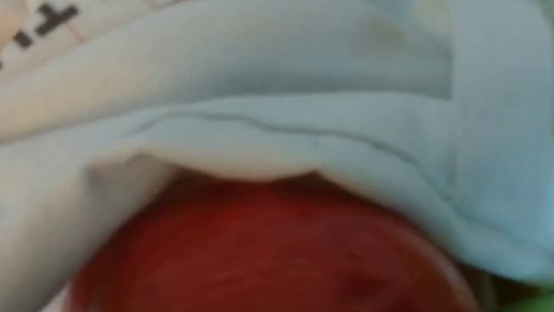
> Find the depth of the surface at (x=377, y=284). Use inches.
Approximately 4.5 in.
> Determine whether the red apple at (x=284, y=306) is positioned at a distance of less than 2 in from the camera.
No.
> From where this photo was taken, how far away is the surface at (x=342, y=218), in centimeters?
Approximately 12.4 cm.
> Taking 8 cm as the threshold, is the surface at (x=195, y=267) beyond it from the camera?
Yes.
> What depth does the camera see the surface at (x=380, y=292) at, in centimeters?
Approximately 11.5 cm.
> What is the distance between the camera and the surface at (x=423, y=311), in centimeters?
Approximately 11.6 cm.
